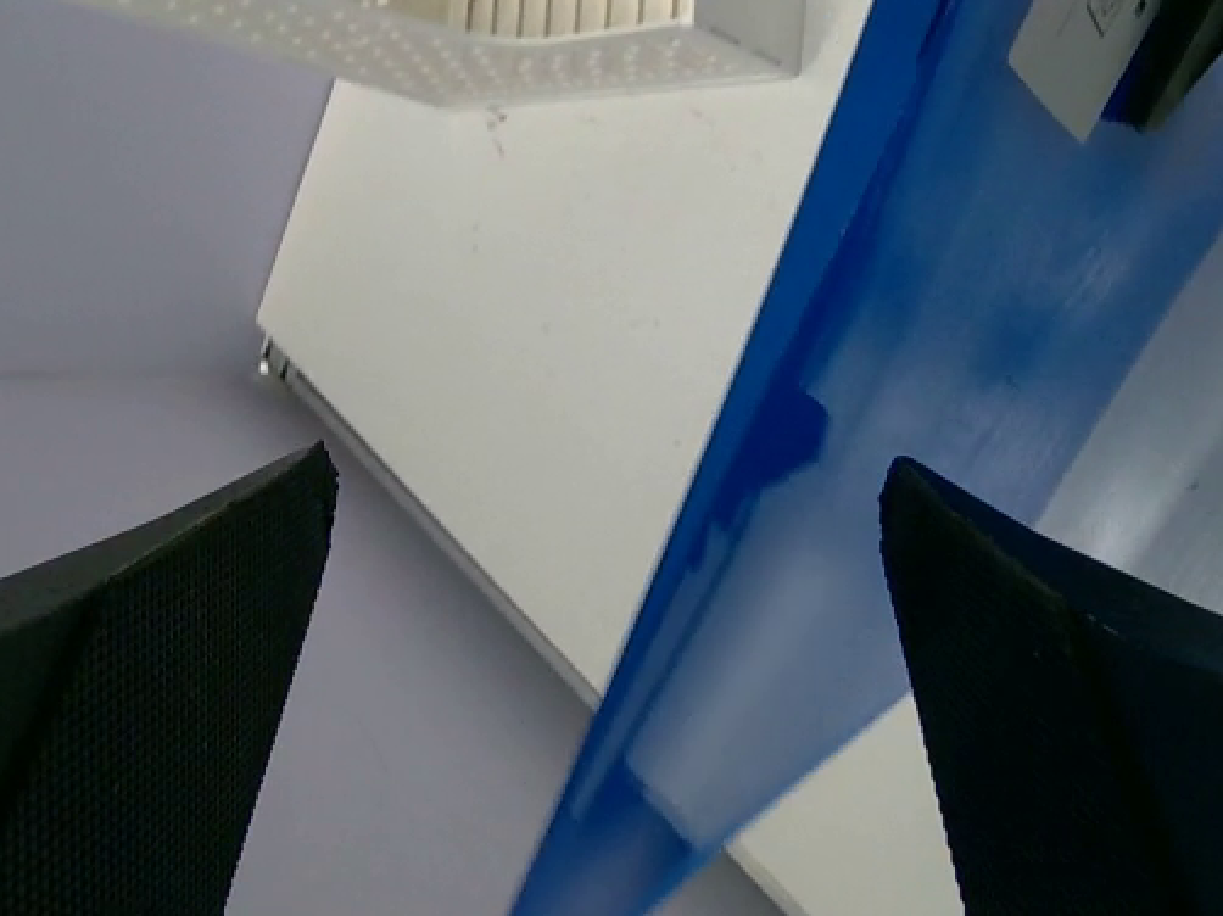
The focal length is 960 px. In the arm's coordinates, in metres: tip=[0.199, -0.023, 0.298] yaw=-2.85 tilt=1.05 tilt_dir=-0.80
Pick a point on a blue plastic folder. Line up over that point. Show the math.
Blue plastic folder: at (980, 269)
Spot straight below the gripper: (1087, 410)
Offset right in the picture: about 0.037 m (measured parallel to the ground, though from here the point appears left of the landing spot)
Offset up in the picture: about 0.036 m
Picture right, in the arm's axes = (cos(yaw), sin(yaw)) = (cos(-2.85), sin(-2.85)) = (-0.958, -0.287)
Picture up, in the arm's axes = (-sin(yaw), cos(yaw)) = (0.287, -0.958)
Move = offset right * picture right + offset up * picture up = 0.037 * (-0.958, -0.287) + 0.036 * (0.287, -0.958) = (-0.025, -0.045) m
New position = tip + move = (0.199, -0.023) + (-0.025, -0.045) = (0.174, -0.068) m
Distance to move = sqrt((-0.025)^2 + (-0.045)^2) = 0.051 m
Lined up already (within 0.02 m)? 0.051 >= 0.02, so no
